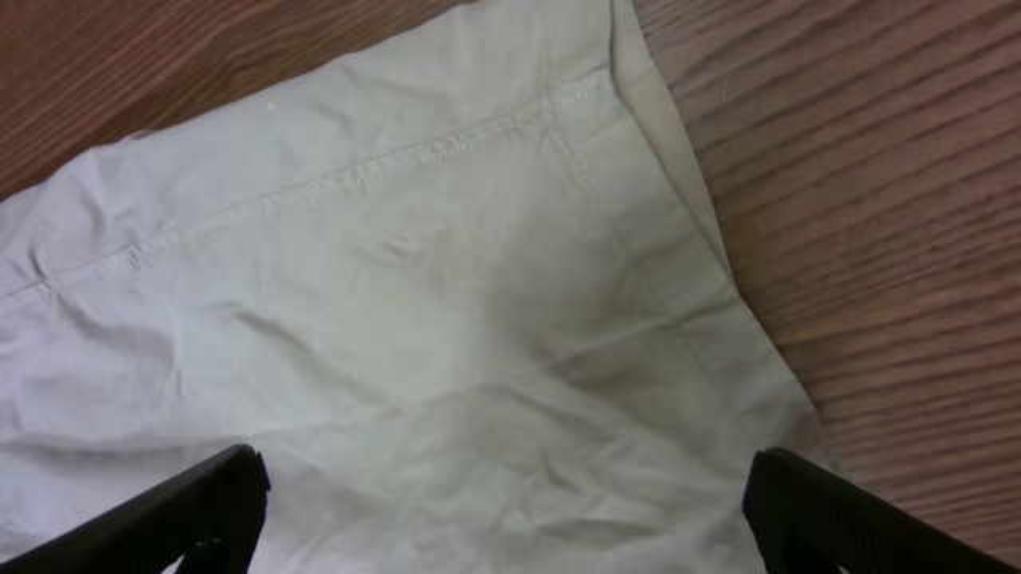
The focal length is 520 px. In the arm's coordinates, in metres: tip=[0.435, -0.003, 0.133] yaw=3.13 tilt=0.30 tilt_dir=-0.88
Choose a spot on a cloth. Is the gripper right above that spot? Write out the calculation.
Cloth: at (377, 278)
Going straight down, the gripper lands at: (570, 305)
Offset right in the image ≈ -0.088 m
Offset up in the image ≈ 0.008 m
Image right, in the arm's axes = (cos(yaw), sin(yaw)) = (cos(3.13), sin(3.13)) = (-1.000, 0.012)
Image up, in the arm's axes = (-sin(yaw), cos(yaw)) = (-0.012, -1.000)
Move = offset right · image right + offset up · image up = -0.088 · (-1.000, 0.012) + 0.008 · (-0.012, -1.000) = (0.088, -0.009) m
Target = tip + move = (0.435, -0.003) + (0.088, -0.009) = (0.523, -0.012) m
Distance to move = √(0.088² + (-0.009)²) = 0.088 m
Lined up (within 0.02 m)? 0.088 ≥ 0.02, so no
